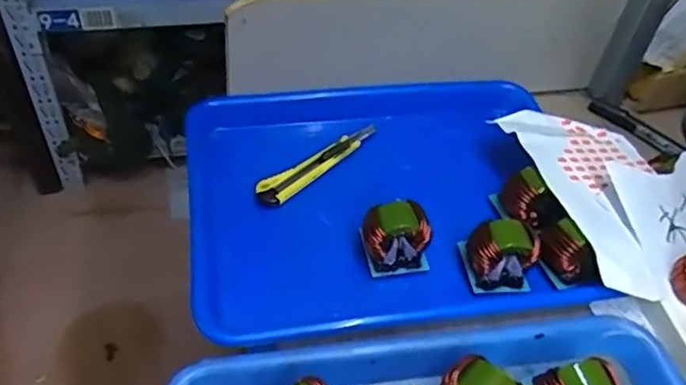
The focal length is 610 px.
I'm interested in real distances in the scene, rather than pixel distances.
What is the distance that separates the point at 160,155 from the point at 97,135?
153 mm

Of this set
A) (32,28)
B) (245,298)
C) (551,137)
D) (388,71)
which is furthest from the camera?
(32,28)

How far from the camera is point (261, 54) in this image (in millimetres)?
545

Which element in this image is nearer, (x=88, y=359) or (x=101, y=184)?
(x=88, y=359)

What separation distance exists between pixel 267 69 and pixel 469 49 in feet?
0.661

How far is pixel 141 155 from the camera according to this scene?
1.467 meters

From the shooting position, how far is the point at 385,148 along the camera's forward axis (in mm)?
571

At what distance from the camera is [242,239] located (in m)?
0.485

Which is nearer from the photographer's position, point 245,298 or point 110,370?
point 245,298

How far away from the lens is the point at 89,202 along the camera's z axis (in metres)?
1.468

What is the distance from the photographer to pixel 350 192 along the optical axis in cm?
54.5

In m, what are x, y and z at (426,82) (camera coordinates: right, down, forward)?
(0.085, -0.112, 0.615)

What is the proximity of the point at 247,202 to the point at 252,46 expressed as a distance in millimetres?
143

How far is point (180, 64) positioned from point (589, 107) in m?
1.012

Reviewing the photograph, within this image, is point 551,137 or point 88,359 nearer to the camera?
point 551,137

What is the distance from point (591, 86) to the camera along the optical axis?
65.4 centimetres

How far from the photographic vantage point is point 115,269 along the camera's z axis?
1.549 m

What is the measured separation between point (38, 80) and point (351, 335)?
3.569 ft

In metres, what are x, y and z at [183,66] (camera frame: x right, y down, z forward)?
(-0.376, -0.297, 1.403)

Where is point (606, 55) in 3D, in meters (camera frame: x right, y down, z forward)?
(0.268, -0.141, 0.627)

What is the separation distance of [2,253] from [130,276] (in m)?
0.312

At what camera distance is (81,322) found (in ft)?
4.185

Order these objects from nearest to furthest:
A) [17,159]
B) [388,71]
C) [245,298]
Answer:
[245,298]
[388,71]
[17,159]
